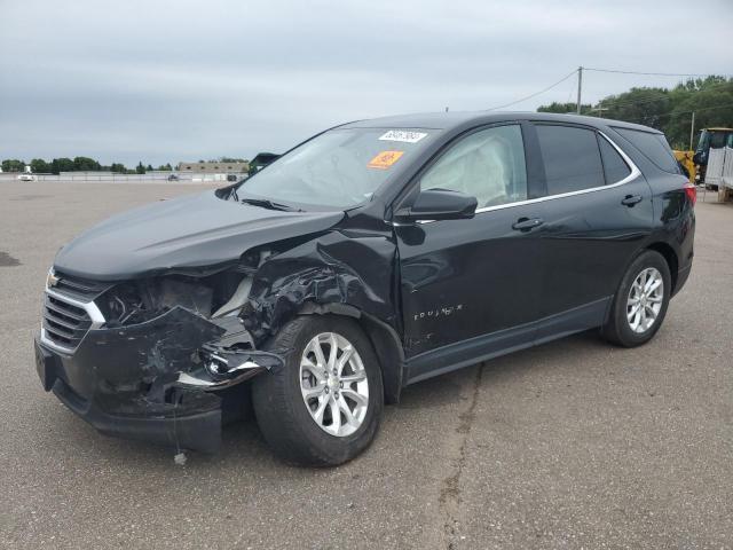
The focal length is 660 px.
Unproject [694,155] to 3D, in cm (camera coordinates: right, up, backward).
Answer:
(1486, 542, -2984)

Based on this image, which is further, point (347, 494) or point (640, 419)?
point (640, 419)

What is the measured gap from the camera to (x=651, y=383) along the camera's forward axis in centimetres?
445

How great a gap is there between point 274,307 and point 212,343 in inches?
12.7

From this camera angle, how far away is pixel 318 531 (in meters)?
2.76

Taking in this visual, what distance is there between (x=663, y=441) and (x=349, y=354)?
5.88 ft

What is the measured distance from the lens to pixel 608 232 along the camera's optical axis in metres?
4.66

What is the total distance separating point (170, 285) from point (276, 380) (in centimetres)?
64

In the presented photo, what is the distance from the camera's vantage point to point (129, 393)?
2.90m

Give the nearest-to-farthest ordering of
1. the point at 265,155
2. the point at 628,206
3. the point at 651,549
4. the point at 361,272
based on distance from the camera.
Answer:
the point at 651,549 → the point at 361,272 → the point at 628,206 → the point at 265,155

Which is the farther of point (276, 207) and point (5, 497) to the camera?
point (276, 207)

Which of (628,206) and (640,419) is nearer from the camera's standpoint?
(640,419)

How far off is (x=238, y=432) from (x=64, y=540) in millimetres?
1096

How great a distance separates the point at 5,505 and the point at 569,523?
249 centimetres

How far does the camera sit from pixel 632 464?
3334mm

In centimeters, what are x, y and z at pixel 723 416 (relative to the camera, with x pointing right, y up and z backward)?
(212, -84, -392)

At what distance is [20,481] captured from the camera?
316 centimetres

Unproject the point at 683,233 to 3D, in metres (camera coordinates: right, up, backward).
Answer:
(2.56, 0.34, -5.32)

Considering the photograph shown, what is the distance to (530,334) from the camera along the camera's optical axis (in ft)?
14.0

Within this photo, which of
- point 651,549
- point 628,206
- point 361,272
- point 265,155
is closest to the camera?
point 651,549

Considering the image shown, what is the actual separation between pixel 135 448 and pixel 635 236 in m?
3.69

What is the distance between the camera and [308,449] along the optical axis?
311 cm

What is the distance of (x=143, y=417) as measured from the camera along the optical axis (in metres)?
2.92
